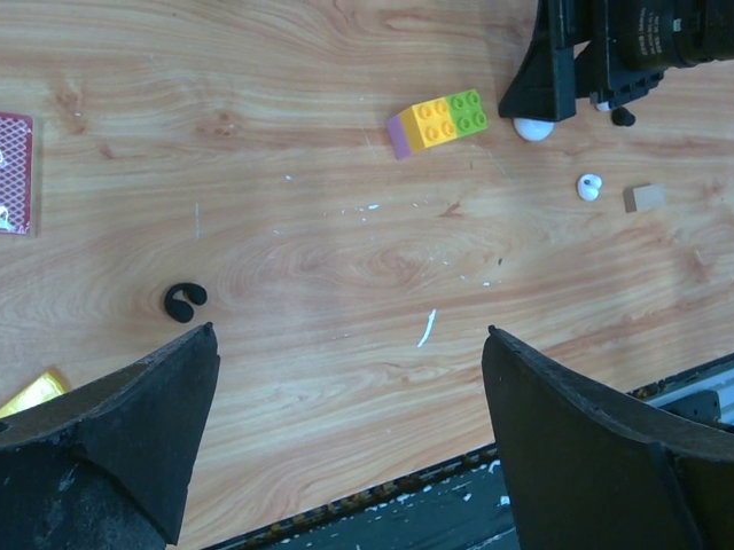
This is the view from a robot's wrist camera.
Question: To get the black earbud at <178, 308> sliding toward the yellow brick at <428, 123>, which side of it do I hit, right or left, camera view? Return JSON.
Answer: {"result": "left"}

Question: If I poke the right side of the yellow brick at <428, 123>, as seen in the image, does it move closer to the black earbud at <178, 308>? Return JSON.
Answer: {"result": "yes"}

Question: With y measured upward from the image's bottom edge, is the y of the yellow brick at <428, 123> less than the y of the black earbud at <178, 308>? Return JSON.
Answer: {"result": "no"}

